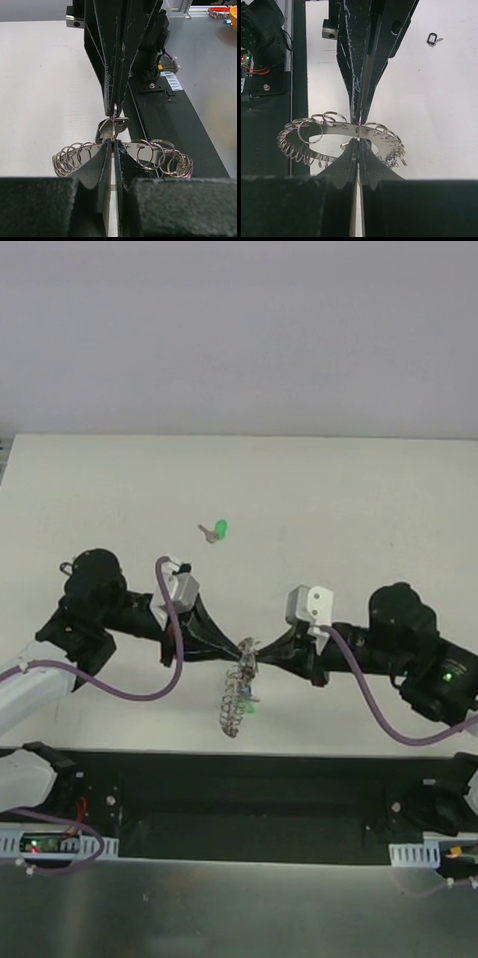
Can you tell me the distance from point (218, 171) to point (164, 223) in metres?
0.400

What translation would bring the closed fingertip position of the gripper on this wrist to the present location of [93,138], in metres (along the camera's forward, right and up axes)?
(0.240, -0.046, -0.020)

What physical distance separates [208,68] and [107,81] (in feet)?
1.654

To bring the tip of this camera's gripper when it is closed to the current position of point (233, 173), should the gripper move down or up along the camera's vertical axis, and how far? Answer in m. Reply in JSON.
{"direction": "down", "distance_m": 0.087}

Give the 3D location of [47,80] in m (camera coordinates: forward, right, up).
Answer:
(0.468, -0.172, 0.092)

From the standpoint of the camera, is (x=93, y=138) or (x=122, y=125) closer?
(x=122, y=125)

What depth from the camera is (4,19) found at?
0.627 metres

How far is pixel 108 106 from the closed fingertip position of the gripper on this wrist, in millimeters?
29

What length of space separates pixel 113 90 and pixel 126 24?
46mm

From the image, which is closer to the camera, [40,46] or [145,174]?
[145,174]

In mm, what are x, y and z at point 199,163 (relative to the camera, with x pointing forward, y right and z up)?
(378, 157, -88)

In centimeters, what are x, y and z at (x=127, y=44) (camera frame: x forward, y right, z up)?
(13.7, 0.6, 5.2)

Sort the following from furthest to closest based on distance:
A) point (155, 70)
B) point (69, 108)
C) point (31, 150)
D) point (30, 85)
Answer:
point (155, 70)
point (30, 85)
point (69, 108)
point (31, 150)

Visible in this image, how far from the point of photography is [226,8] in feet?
2.506

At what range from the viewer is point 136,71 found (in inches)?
19.79

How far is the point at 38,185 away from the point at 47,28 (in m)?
0.665

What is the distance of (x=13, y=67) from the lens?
48.2 centimetres

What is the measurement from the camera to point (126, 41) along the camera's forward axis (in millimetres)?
136

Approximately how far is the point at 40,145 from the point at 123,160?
309 mm

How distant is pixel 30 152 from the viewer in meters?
0.357

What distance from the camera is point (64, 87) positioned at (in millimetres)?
460

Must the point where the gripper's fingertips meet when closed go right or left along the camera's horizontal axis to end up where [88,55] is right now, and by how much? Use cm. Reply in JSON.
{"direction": "left", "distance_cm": 2.2}

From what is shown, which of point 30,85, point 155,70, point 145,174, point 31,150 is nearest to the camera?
point 145,174

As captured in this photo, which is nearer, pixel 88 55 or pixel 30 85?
pixel 88 55

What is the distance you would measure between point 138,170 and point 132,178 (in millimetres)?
11

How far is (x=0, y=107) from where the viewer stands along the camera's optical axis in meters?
0.408

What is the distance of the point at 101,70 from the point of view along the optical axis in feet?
0.557
